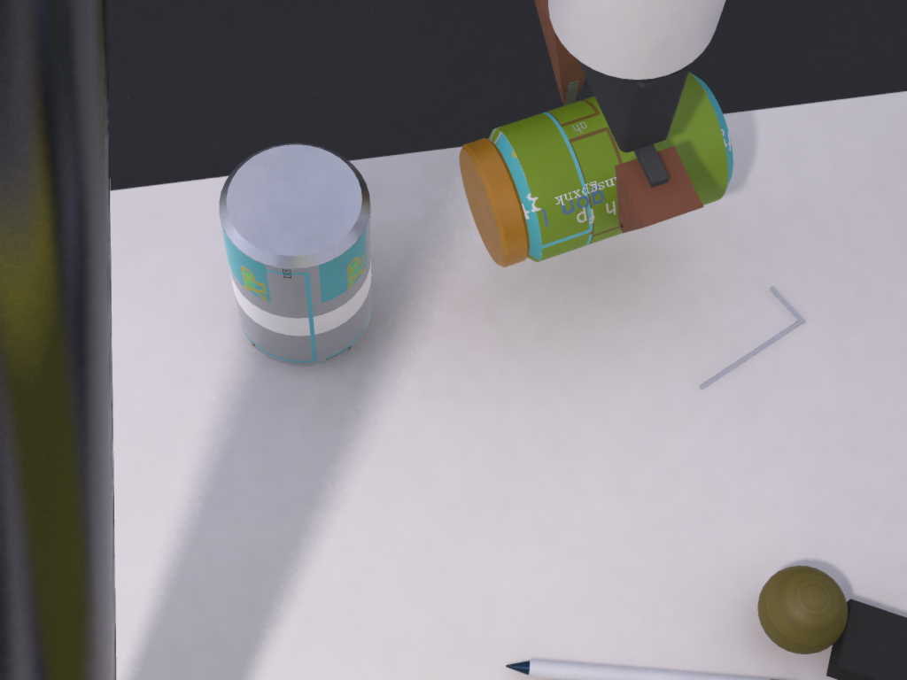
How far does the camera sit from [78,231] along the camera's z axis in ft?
0.741

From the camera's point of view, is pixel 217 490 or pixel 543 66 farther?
pixel 543 66

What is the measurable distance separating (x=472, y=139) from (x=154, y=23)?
1.410 ft

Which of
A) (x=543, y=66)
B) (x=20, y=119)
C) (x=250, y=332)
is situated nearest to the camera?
(x=20, y=119)

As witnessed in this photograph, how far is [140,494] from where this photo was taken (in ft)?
2.227

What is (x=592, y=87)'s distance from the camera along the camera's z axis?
615 millimetres

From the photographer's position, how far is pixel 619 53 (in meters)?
0.532

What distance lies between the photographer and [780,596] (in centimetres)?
63.1

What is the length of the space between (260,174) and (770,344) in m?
0.301

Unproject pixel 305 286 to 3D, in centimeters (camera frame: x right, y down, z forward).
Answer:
(-7.3, -2.6, 64.2)

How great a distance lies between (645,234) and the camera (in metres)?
0.773

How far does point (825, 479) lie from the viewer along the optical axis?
0.702 m

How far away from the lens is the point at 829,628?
2.050 ft

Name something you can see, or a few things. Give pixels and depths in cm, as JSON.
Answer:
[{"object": "jar", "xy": [570, 174], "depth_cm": 66.3}, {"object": "can", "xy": [298, 251], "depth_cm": 62.5}]

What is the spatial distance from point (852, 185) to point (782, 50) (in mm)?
926

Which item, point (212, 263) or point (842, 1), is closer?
point (212, 263)

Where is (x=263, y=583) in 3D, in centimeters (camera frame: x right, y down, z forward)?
(-9.6, 12.2, 65.9)

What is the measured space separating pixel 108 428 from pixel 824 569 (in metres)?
0.489
